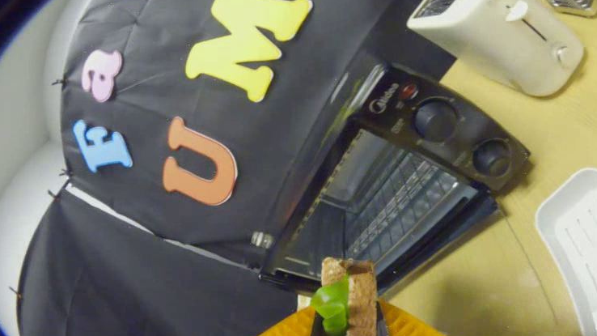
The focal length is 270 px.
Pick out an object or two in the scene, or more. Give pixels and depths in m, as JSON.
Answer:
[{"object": "sandwich", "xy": [352, 325], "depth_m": 0.101}, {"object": "toaster", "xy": [495, 29], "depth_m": 0.158}]

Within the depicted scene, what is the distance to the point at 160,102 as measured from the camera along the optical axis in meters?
0.765

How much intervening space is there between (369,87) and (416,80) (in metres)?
0.036

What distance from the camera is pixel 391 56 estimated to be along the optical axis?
562mm

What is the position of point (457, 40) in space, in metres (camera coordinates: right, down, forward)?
(0.172, -0.178, 0.227)

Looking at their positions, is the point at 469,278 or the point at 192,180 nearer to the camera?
the point at 469,278

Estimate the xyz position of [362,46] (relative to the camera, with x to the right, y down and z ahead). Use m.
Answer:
(0.144, -0.347, 0.566)

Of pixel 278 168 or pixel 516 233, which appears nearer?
pixel 516 233

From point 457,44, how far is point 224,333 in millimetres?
1312

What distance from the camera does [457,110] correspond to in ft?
0.571

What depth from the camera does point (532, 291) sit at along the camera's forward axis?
0.130m

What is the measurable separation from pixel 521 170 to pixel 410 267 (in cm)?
19.3

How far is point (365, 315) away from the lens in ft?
0.340

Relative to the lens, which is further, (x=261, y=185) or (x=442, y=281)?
(x=261, y=185)

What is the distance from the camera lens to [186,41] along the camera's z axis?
0.639 metres

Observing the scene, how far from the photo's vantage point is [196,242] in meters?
0.971

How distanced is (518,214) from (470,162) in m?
0.091

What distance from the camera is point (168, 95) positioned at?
748 millimetres
